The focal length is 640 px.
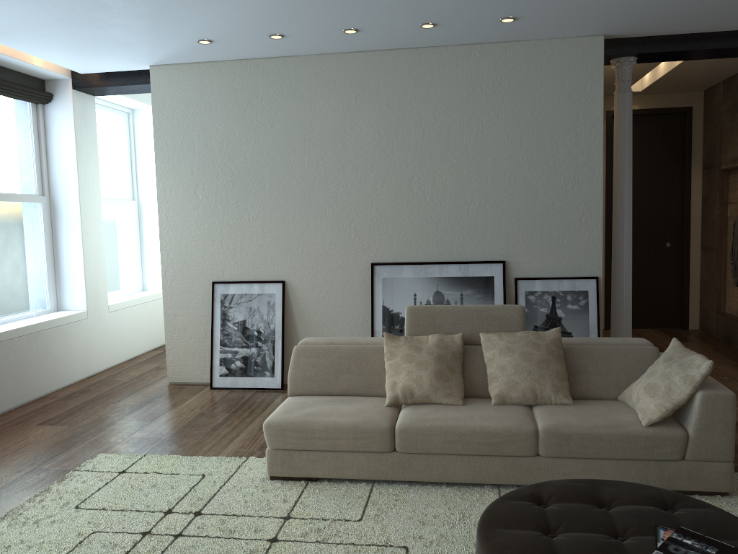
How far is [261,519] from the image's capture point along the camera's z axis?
3269mm

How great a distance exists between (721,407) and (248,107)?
443 cm

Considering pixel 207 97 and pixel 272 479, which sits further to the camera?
pixel 207 97

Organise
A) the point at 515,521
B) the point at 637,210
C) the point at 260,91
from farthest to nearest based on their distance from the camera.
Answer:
1. the point at 637,210
2. the point at 260,91
3. the point at 515,521

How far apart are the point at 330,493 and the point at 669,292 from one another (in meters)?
6.33

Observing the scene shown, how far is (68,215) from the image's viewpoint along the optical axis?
6474 mm

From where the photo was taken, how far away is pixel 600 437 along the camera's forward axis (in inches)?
135

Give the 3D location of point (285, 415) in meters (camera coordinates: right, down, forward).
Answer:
(-0.50, 0.82, 3.81)

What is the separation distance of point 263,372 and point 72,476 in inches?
84.7

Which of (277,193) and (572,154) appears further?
(277,193)

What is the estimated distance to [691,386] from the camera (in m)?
3.38

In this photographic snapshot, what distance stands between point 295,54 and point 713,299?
5.67m

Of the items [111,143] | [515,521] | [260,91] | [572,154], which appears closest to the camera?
[515,521]

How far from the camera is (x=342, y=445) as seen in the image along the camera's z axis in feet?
12.0

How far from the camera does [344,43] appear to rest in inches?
211

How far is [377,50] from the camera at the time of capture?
220 inches

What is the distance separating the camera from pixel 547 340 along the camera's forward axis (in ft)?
13.1

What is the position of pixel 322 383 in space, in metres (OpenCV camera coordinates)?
(-0.30, 0.70, 4.19)

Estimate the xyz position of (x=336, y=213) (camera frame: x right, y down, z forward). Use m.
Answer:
(-0.29, -0.57, 5.77)

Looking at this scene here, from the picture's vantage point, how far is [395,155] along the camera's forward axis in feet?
18.5

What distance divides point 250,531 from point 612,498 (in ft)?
5.60

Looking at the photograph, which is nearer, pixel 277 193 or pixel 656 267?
pixel 277 193

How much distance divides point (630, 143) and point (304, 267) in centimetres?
315
